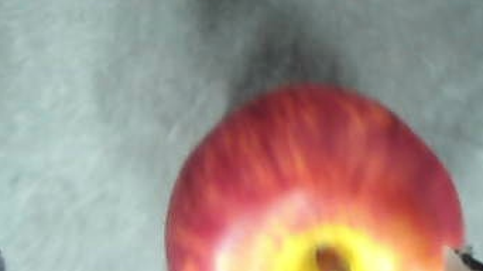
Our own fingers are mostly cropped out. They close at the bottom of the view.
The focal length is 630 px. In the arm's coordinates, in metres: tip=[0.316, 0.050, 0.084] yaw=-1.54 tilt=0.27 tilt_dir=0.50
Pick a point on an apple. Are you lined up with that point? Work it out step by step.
Apple: at (314, 236)
Where the gripper would land: (236, 256)
Error right in the image ≈ 0.016 m
Error up in the image ≈ 0.005 m
Image right, in the arm's axes = (cos(yaw), sin(yaw)) = (cos(-1.54), sin(-1.54)) = (0.031, -1.000)
Image up, in the arm's axes = (-sin(yaw), cos(yaw)) = (1.000, 0.031)
Move = error right * image right + error up * image up = 0.016 * (0.031, -1.000) + 0.005 * (1.000, 0.031) = (0.005, -0.016) m
Goal = tip + move = (0.316, 0.050) + (0.005, -0.016) = (0.321, 0.034) m
Distance to move = sqrt(0.005^2 + (-0.016)^2) = 0.017 m
Lined up (within 0.02 m)? 0.017 < 0.02, so yes
